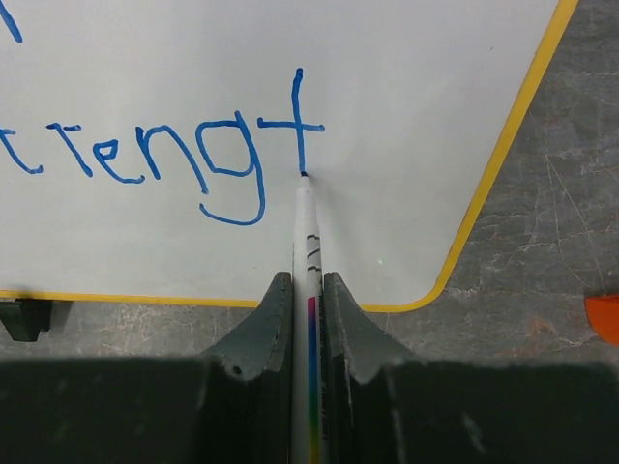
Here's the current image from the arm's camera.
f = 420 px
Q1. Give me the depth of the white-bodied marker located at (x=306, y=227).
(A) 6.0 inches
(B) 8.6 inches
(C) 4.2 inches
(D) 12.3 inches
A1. A

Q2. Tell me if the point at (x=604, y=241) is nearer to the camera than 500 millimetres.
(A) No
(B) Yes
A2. B

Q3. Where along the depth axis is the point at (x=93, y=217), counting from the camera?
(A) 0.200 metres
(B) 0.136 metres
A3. A

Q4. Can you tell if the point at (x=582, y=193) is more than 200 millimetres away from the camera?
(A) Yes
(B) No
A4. A

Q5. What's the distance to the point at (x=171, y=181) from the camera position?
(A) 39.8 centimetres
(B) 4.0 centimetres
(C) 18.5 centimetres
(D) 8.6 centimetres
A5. C

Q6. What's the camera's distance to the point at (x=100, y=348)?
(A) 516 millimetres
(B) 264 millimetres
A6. B

